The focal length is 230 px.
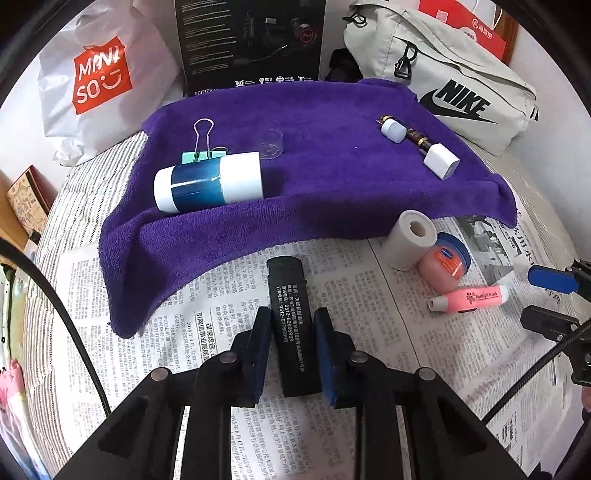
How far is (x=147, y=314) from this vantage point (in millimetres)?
119

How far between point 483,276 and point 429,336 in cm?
8.6

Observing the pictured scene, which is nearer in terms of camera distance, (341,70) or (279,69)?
(279,69)

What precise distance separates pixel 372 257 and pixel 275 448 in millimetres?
133

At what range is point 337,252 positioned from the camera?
150 millimetres

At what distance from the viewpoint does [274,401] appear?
0.103m

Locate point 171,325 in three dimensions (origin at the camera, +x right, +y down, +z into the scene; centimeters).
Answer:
(-7.4, 4.2, 12.1)

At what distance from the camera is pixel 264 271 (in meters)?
0.142

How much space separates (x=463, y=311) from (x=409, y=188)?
96mm

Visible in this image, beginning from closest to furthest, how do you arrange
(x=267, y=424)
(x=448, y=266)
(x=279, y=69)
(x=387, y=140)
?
(x=267, y=424)
(x=448, y=266)
(x=387, y=140)
(x=279, y=69)

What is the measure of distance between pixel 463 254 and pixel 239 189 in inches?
6.24

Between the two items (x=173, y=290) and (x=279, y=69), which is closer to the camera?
(x=173, y=290)

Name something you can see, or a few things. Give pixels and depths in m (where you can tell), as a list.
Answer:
- purple towel (325,185)
- newspaper (206,329): 0.122 m
- black bar (292,325): 0.114 m

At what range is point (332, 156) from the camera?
0.192m

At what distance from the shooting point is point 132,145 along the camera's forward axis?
0.727 ft

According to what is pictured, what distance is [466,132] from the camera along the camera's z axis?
0.817ft

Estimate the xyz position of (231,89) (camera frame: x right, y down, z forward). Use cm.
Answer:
(-7.3, -20.1, 21.1)

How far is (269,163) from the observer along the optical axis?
184 millimetres
